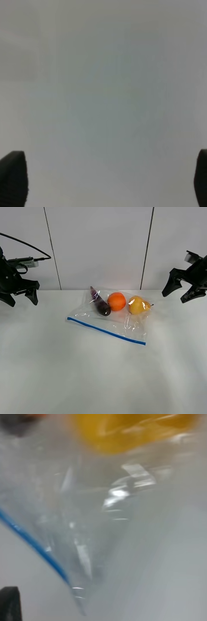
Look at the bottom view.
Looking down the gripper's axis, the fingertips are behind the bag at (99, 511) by 18.5 centimetres.
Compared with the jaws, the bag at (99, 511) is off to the left.
